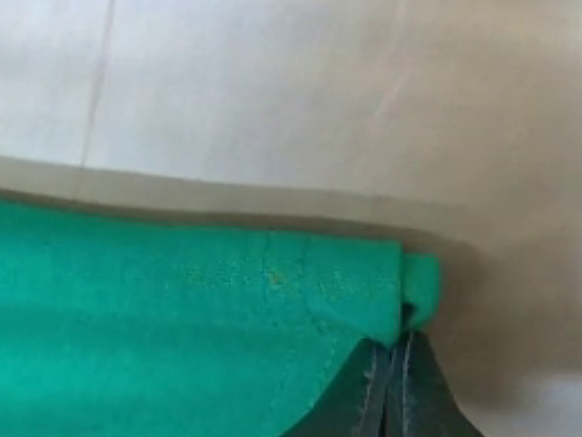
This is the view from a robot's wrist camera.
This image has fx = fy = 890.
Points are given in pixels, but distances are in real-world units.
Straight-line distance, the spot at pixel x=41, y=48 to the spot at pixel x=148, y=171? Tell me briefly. About 2.5 cm, straight-line.
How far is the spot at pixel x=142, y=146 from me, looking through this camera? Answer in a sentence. That's 14.8 cm.
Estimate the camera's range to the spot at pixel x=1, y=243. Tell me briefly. 15.6 cm.
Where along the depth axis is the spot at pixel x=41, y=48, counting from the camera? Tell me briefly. Maybe 14.6 cm.
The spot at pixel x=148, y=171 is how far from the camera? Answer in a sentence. The camera is 15.0 cm from the spot at pixel x=148, y=171.
